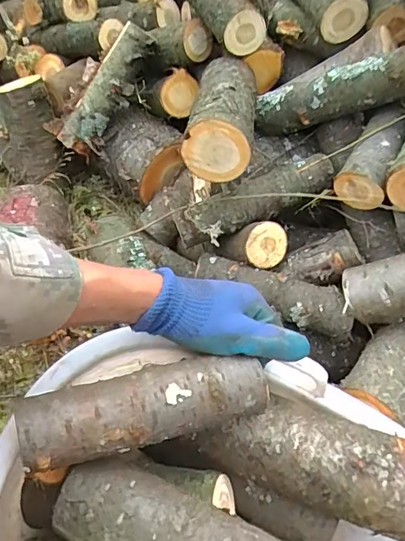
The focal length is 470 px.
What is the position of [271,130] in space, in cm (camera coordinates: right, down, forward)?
(9.6, -19.9, 65.9)

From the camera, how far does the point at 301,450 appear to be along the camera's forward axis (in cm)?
42.3

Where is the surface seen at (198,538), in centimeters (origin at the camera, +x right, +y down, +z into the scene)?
(-0.4, 19.1, 35.4)

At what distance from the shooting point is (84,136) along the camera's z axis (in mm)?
754

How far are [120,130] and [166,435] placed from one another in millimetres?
547

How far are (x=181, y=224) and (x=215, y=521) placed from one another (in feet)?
1.10

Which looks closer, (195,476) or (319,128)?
(195,476)

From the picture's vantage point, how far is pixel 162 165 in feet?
2.49

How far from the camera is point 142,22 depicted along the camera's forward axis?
0.82 metres

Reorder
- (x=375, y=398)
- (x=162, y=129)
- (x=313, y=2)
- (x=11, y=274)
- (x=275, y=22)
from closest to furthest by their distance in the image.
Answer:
(x=11, y=274), (x=375, y=398), (x=313, y=2), (x=275, y=22), (x=162, y=129)

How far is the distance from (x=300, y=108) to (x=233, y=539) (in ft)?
1.61

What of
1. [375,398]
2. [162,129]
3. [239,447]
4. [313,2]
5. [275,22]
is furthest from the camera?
[162,129]

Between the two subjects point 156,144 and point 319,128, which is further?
point 156,144

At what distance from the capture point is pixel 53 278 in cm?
33.4

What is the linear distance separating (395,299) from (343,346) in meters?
0.14

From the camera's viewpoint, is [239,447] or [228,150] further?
[228,150]

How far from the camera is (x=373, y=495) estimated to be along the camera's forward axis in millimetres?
406

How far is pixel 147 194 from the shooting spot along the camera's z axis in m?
0.78

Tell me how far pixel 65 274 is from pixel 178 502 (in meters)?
0.20

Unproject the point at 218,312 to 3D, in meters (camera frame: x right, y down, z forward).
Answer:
(0.012, 0.034, 0.403)

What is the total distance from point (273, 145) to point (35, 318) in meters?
0.45

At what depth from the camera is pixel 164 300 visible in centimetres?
39.1

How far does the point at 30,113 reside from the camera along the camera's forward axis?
722mm
